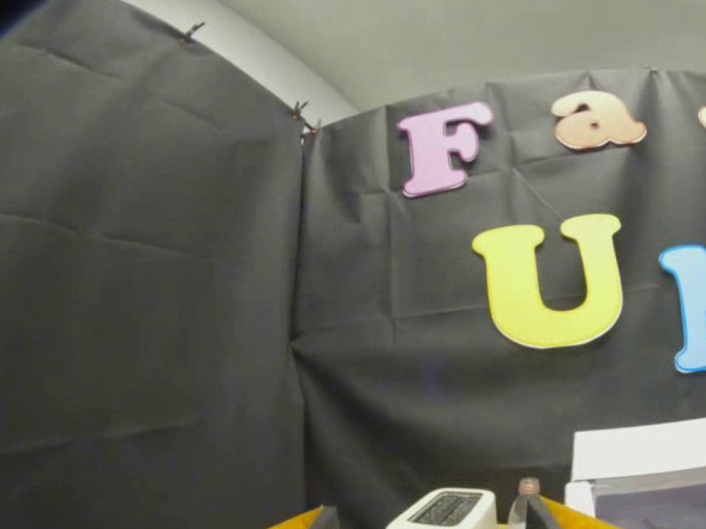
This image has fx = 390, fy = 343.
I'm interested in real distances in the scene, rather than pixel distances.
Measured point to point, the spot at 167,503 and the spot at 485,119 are 1.379 m apart.
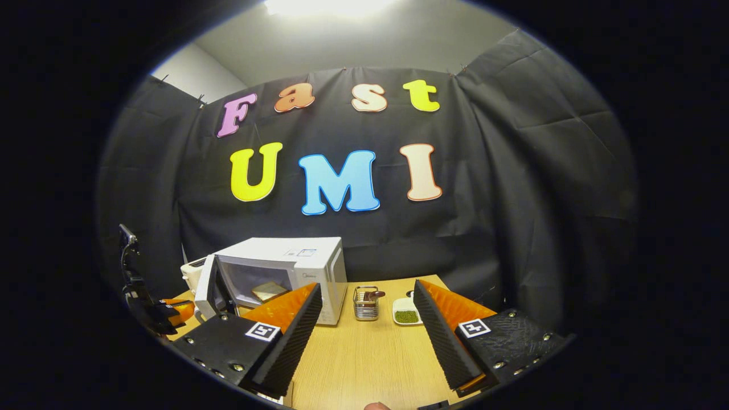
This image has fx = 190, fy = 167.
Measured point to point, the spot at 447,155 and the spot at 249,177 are 0.984 m apart.
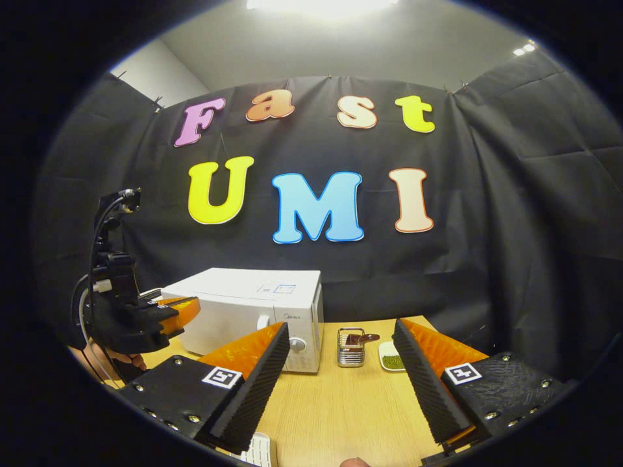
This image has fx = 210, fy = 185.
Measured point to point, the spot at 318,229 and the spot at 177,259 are 0.669 m apart.
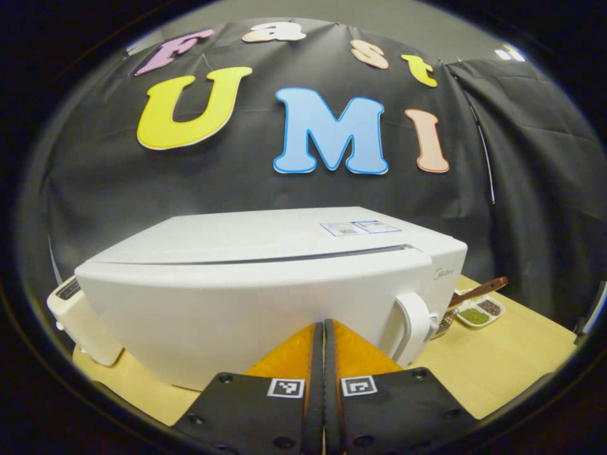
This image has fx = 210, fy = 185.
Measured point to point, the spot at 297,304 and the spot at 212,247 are 0.103 m apart.
